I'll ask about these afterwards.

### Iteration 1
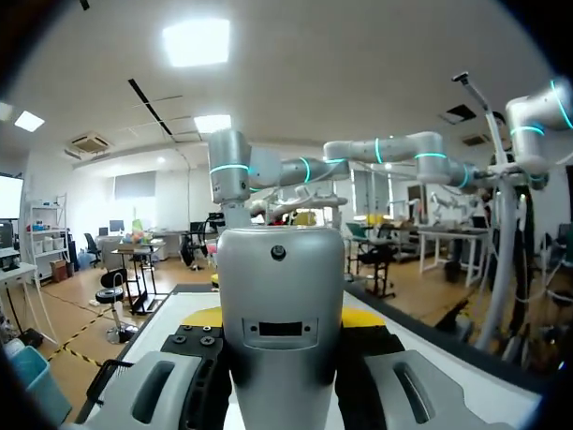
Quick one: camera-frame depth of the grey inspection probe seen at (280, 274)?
Approximately 0.06 m.

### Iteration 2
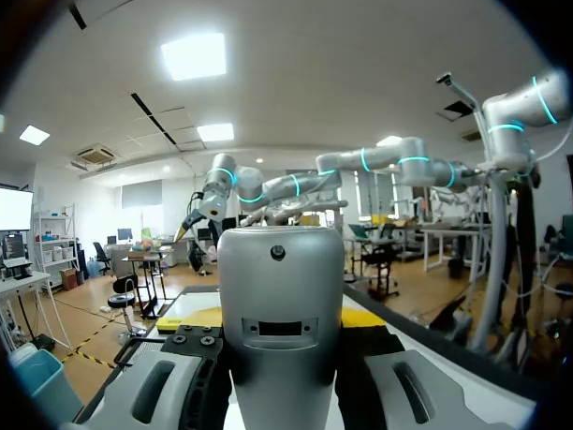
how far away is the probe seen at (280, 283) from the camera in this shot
Approximately 0.07 m.
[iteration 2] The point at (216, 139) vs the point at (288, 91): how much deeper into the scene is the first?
Approximately 1.15 m.
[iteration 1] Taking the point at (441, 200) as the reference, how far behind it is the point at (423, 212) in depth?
Approximately 1.50 m.
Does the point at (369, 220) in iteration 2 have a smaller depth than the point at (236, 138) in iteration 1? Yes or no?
No.
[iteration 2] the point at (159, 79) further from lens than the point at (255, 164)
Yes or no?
No.
